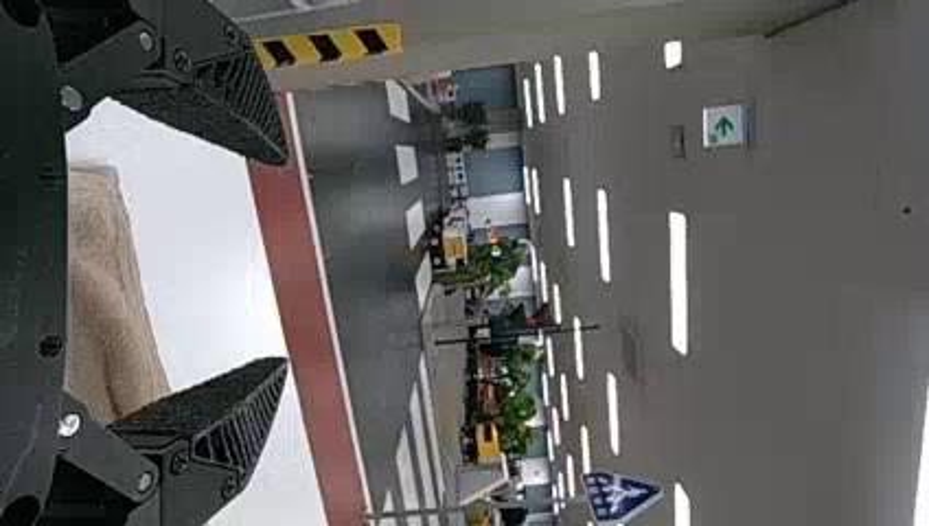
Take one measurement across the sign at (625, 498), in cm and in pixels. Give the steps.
True size ~ 45.6 cm
Edge pixels: (588, 498), (660, 498)
Size in the image = 660 - 588 = 72 px
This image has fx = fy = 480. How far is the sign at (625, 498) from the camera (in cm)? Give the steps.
Depth = focal length * true size / size in the image = 480 * 45.6 / 72 = 304.0 cm
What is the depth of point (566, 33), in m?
2.08
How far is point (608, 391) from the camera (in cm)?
733.2
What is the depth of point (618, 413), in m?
6.82
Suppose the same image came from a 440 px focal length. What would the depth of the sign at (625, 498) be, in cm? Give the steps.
Depth = focal length * true size / size in the image = 440 * 45.6 / 72 = 278.7 cm
